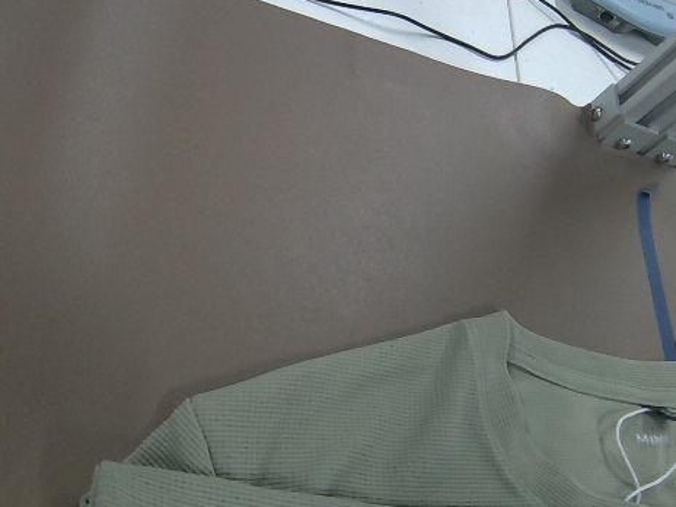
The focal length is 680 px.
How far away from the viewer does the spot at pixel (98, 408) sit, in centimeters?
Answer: 25.1cm.
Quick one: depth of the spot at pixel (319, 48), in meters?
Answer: 0.392m.
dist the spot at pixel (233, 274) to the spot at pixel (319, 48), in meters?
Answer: 0.161m.
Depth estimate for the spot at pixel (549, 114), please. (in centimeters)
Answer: 44.5cm.
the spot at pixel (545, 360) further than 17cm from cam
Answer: Yep.
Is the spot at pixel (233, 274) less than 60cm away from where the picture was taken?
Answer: Yep.
